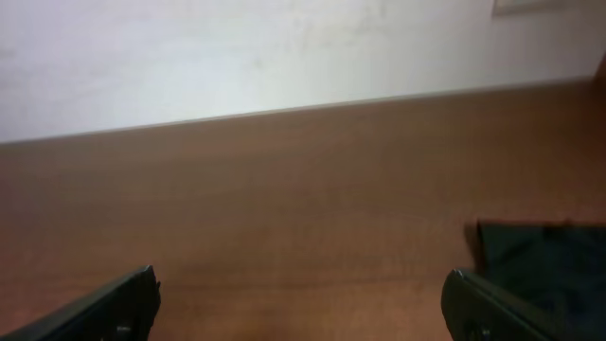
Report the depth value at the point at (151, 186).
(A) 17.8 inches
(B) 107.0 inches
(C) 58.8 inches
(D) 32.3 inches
A
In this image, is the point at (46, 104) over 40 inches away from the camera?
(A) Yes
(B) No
B
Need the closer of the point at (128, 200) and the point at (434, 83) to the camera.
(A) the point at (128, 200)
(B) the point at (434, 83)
A
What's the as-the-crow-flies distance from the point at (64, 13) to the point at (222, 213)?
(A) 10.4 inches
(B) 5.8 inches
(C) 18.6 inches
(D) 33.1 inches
C
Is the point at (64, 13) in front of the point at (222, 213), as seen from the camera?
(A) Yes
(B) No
B
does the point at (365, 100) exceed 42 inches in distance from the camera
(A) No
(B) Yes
A
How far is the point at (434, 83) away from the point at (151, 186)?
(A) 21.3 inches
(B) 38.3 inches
A
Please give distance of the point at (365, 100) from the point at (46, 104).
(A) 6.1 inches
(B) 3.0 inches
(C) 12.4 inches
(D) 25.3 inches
D
